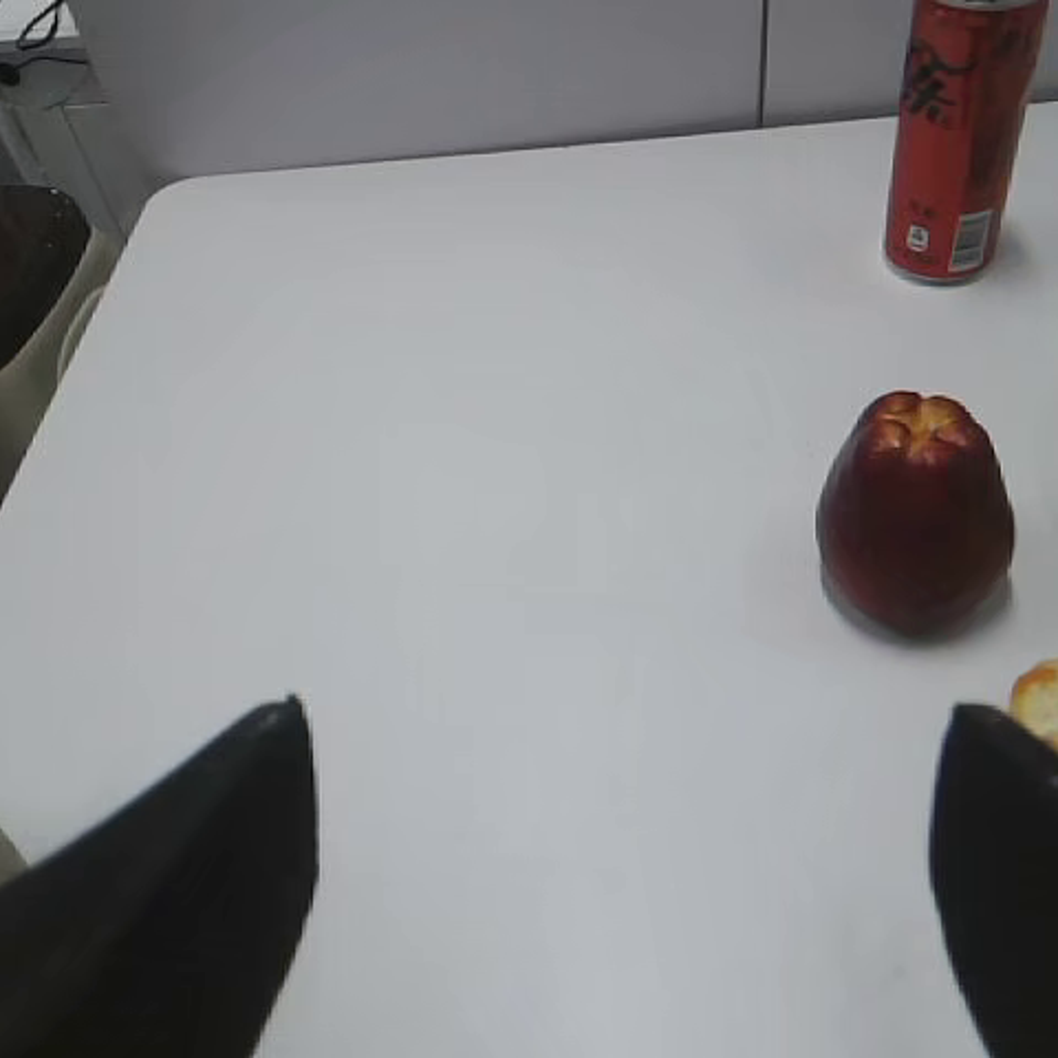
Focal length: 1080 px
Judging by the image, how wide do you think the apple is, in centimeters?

6.8

